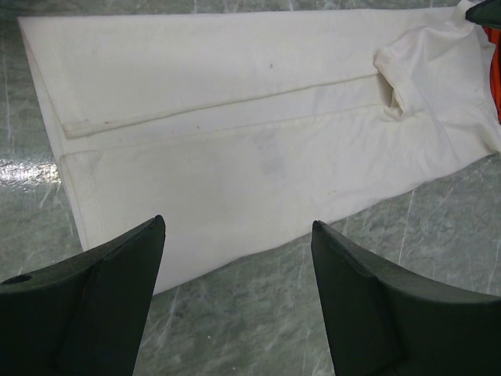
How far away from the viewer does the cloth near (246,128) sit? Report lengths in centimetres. Roughly 32.9 cm
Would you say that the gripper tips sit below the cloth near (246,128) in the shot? Yes
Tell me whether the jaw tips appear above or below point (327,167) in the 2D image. Below
